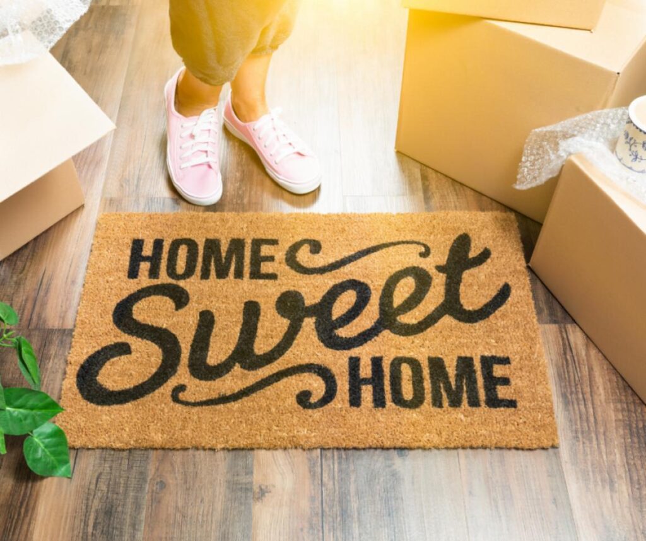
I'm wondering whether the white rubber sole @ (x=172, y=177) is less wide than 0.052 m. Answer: no
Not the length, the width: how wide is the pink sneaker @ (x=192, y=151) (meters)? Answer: about 0.09 m
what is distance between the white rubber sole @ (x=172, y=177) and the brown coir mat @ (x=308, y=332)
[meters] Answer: about 0.39 m
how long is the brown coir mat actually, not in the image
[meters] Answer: about 0.71 m
